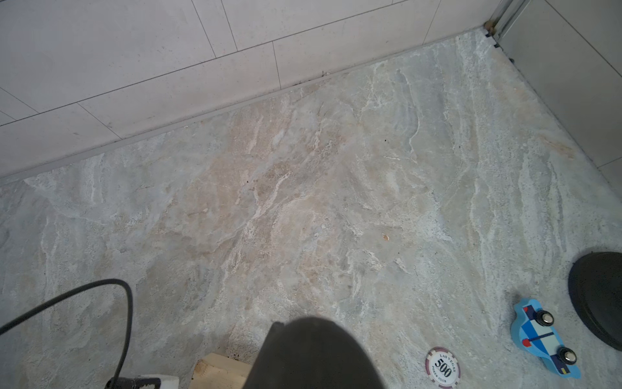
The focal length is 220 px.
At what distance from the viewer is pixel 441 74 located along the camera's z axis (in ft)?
1.347

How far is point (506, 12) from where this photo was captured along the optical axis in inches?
16.74

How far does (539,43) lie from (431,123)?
0.266 meters

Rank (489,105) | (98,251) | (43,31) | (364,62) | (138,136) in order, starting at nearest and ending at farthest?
(43,31), (98,251), (489,105), (138,136), (364,62)

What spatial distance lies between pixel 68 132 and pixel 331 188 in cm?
48.1

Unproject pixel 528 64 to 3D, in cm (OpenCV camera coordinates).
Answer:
(45.2, -26.4, 43.4)

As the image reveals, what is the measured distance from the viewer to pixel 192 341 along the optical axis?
30.3 cm

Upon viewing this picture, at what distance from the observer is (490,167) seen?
0.350 metres

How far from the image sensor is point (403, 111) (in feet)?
1.286

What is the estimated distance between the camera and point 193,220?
0.356 m

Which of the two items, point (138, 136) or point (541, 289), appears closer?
point (541, 289)

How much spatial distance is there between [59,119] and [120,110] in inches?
3.59

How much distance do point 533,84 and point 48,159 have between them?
96.4 cm

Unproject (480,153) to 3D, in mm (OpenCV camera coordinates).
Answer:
(296, -81, 359)

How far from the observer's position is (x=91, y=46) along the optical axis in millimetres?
299

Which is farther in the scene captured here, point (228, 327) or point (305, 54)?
point (305, 54)

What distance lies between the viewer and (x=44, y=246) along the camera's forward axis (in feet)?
1.179

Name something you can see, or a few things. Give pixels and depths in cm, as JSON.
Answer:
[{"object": "poker chip", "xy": [442, 363], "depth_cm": 27.5}]
